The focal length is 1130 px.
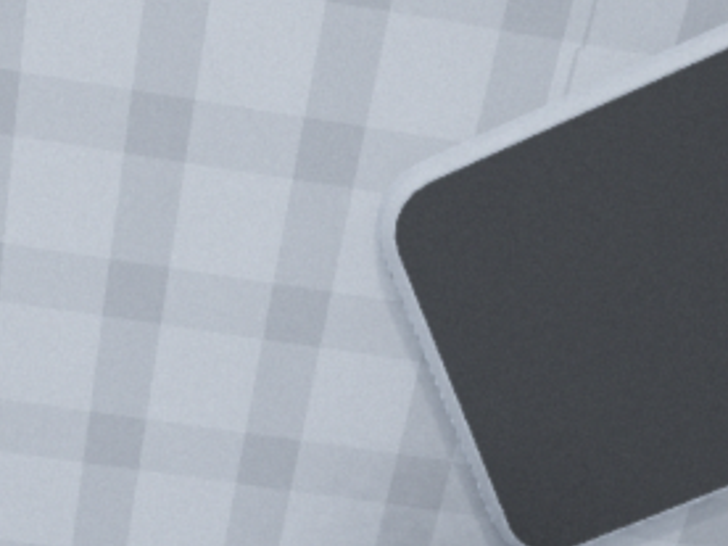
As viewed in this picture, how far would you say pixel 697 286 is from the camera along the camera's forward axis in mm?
198

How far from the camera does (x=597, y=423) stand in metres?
0.202

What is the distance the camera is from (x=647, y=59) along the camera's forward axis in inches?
7.60

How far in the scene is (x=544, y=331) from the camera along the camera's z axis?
0.643ft

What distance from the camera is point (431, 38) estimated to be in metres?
0.189

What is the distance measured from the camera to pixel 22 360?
19.2 cm

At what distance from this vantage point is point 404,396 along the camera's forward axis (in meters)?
0.204
